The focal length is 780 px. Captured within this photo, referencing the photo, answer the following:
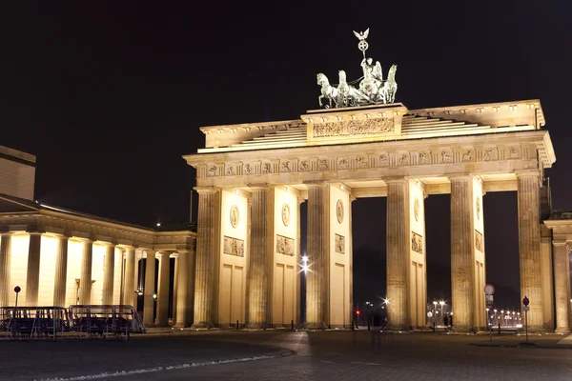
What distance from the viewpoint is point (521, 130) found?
59.1 m

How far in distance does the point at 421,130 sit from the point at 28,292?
32.6 metres

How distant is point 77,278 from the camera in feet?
226

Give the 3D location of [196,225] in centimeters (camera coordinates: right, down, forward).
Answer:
(-837, 327, 7338)

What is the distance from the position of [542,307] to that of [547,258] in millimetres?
4311

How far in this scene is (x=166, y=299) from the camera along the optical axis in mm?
72125

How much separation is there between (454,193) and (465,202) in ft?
3.70

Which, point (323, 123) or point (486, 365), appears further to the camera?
point (323, 123)

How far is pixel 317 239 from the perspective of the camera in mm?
64625

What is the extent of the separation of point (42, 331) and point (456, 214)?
112 ft

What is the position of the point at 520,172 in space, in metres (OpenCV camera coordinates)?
(17.75, -1.34, 59.22)

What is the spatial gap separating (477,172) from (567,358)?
110 feet

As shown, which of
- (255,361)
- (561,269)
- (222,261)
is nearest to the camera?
(255,361)

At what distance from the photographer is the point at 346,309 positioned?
68250 millimetres

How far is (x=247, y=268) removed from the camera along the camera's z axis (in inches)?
2896

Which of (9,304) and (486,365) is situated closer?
(486,365)

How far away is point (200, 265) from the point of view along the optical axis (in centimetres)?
6806

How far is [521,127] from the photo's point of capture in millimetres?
59750

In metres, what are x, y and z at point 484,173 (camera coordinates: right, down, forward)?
(15.39, -1.29, 60.47)

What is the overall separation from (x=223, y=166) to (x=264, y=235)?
23.5 ft

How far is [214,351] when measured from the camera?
27.5m

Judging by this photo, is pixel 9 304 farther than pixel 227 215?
No

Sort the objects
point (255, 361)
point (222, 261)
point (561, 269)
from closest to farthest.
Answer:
point (255, 361), point (561, 269), point (222, 261)
